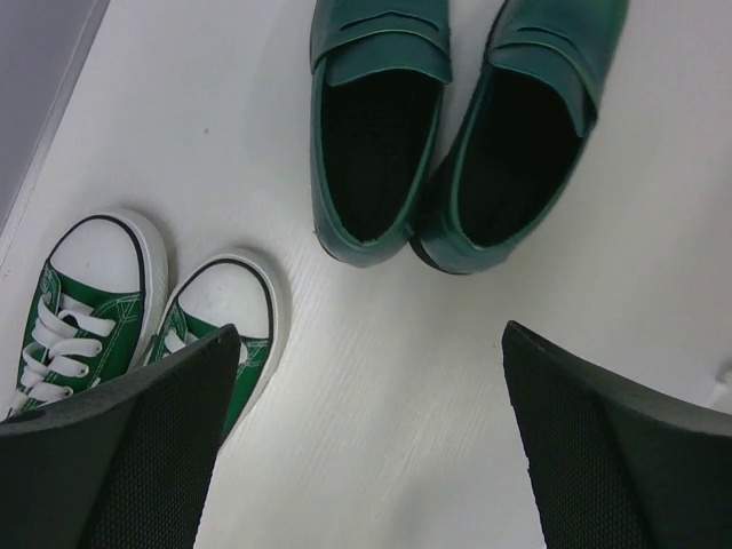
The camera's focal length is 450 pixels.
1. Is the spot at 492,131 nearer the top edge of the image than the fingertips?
Yes.
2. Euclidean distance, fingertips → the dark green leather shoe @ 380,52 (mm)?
198 millimeters.
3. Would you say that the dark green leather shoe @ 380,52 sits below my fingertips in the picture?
No.
